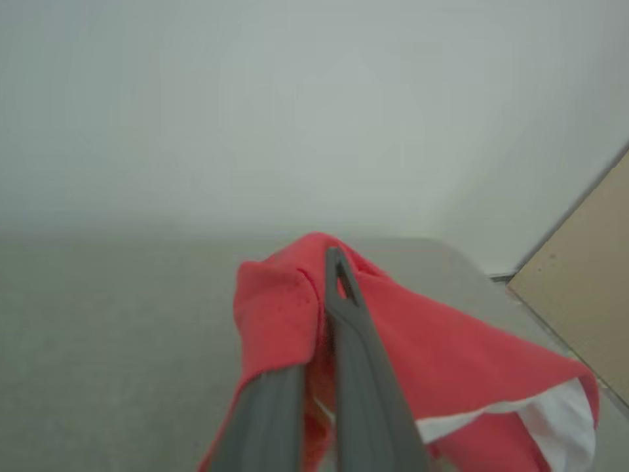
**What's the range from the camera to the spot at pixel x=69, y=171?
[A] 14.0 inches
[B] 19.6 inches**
[A] 14.0 inches

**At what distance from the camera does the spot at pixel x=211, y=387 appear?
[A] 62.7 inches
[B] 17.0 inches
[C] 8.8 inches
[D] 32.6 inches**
[C] 8.8 inches

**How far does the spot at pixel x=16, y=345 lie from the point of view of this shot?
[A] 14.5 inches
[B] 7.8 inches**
[B] 7.8 inches

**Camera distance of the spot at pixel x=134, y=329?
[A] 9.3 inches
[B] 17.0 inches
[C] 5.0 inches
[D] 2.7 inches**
[A] 9.3 inches

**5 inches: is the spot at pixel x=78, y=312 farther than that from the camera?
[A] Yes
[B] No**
[A] Yes

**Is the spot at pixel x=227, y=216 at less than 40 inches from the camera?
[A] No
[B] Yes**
[B] Yes

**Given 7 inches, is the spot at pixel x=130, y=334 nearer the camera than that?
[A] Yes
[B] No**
[B] No

